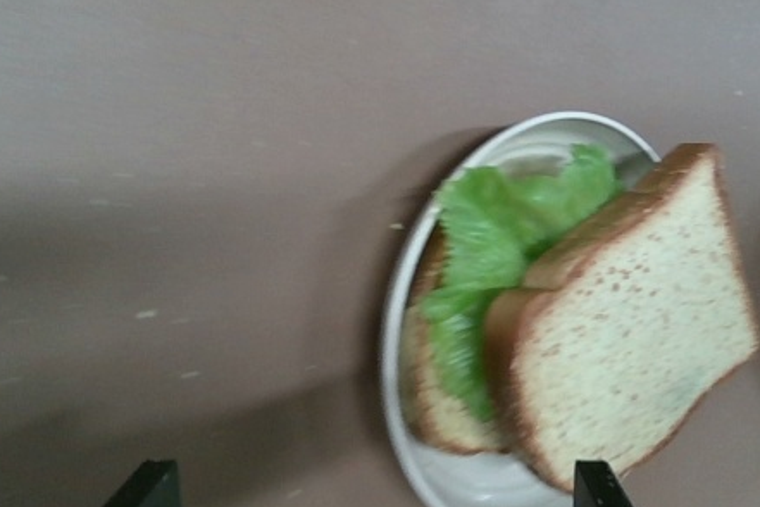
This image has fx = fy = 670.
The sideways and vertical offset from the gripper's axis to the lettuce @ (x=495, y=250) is 4.0 centimeters right and 4.1 centimeters up.
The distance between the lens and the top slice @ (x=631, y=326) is 28.0 centimeters.
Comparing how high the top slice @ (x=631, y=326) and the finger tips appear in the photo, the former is higher.
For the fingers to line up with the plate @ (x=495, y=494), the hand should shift 4.5 centimeters right.
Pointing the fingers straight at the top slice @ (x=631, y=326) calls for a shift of 9.8 centimeters right and 0.8 centimeters up.
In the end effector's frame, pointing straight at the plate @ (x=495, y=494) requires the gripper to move down.
